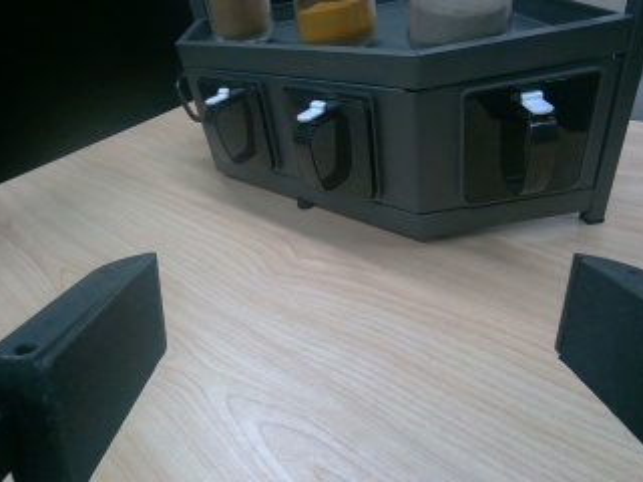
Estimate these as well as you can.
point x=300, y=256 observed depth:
36.7 centimetres
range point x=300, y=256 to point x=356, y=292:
6.9 centimetres
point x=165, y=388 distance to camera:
27.4 centimetres
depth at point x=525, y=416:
22.5 centimetres
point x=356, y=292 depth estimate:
32.0 centimetres
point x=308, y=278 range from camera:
34.3 centimetres
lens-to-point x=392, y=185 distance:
33.5 centimetres
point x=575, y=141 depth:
29.6 centimetres
